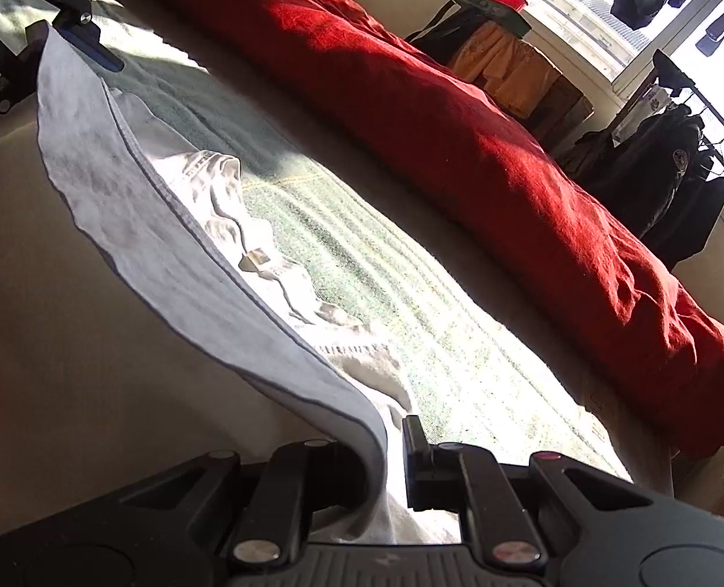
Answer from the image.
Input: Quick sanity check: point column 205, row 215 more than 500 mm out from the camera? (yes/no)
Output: no
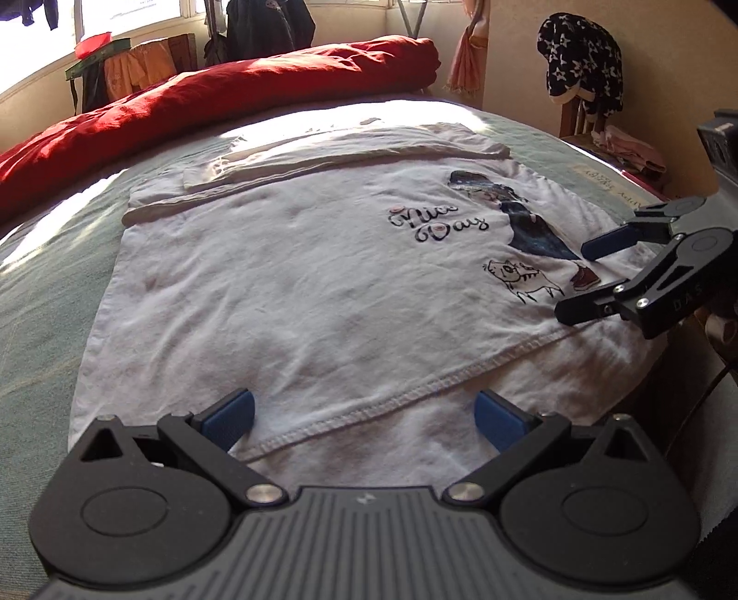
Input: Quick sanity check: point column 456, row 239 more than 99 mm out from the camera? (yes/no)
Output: yes
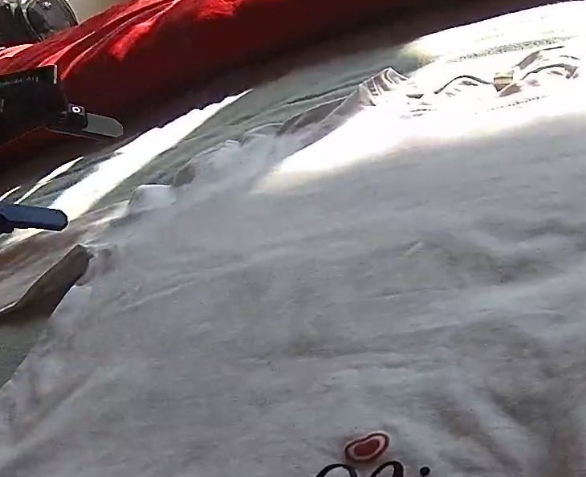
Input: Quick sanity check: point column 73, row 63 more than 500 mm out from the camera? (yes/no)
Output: yes
